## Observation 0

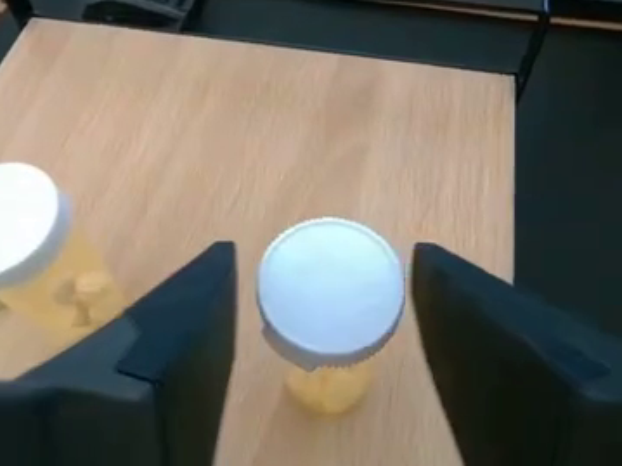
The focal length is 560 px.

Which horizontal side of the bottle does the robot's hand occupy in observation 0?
Right.
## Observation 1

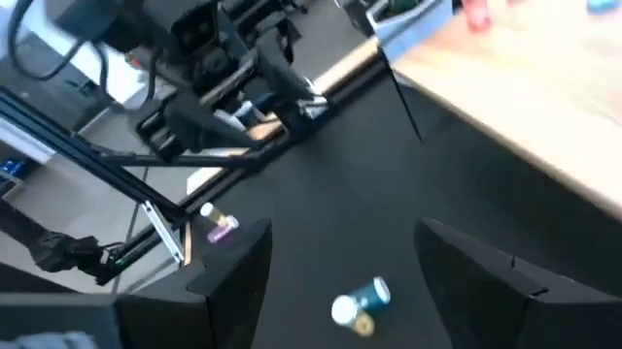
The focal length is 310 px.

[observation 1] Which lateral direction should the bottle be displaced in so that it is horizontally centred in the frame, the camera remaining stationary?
Left.
